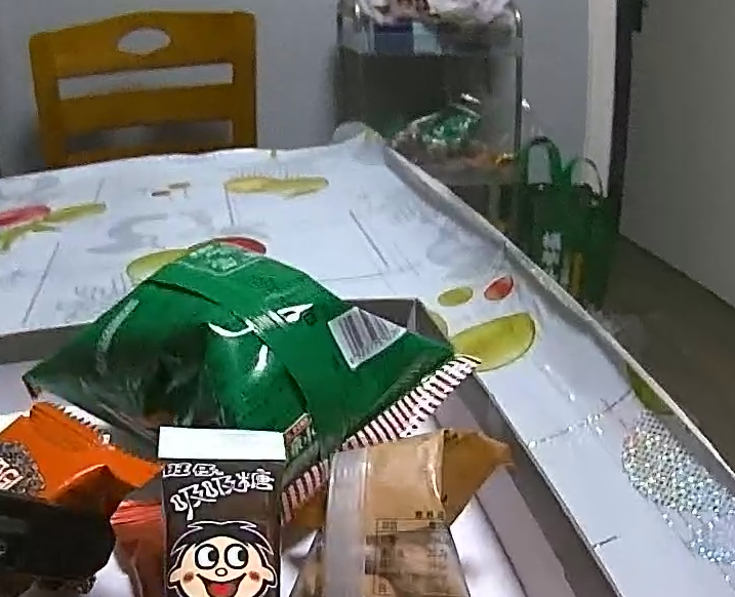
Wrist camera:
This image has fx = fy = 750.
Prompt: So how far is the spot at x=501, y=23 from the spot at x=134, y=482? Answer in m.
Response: About 1.352 m.

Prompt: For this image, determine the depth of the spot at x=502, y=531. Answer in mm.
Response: About 233 mm.

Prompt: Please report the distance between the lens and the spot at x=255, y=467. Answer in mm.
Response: About 137 mm.

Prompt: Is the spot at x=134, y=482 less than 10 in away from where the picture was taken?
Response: Yep.

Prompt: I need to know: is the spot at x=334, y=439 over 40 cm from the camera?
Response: Nope.

